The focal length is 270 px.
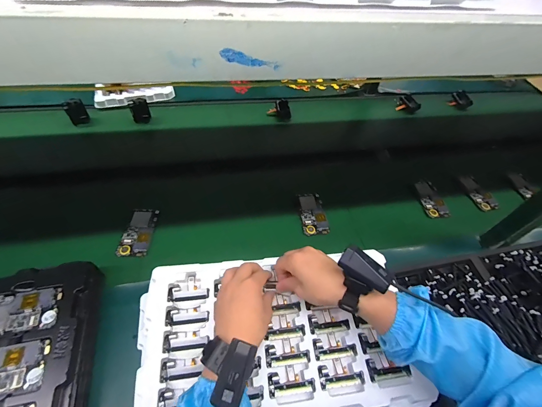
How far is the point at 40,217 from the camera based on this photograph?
0.63 meters

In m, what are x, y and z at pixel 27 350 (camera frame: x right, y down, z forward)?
(-0.370, 0.222, 0.410)

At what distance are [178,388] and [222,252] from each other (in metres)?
0.28

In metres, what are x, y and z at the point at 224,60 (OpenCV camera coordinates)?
(-0.040, -0.123, 0.232)

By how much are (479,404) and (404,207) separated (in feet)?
1.49

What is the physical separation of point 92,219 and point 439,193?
0.91 meters

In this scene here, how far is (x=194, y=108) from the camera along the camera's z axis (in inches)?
36.55

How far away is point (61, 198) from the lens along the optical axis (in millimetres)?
657

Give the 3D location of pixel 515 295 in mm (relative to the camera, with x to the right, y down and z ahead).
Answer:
(471, 178, 522)

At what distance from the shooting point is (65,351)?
1.346 ft

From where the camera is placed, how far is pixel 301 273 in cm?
40.4

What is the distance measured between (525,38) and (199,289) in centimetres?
53.5

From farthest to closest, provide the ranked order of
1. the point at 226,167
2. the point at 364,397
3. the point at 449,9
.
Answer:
the point at 226,167, the point at 364,397, the point at 449,9

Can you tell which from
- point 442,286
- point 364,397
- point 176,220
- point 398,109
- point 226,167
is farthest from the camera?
point 398,109

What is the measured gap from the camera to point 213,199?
0.68m

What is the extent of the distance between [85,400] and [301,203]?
55.2cm

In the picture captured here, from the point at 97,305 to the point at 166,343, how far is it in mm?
174

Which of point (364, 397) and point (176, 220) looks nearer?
point (364, 397)

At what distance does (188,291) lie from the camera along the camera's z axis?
1.538 ft

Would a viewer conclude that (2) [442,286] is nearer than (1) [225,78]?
No

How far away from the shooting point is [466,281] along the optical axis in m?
0.54

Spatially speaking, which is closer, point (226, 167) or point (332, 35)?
point (332, 35)

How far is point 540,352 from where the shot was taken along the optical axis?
0.48 metres
